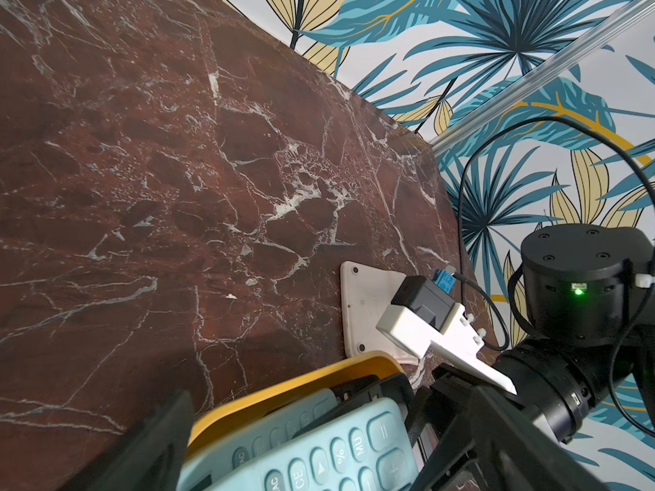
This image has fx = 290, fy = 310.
Q: how far ahead along the gripper direction is the calculator near (352, 458)
A: 0.041 meters.
Q: left or right of the jaws: the calculator near (352, 458)
A: Right.
Q: Which way, up or down in the wrist camera picture, should the jaws move so they point straight at the calculator near (352, 458)?
A: Down.
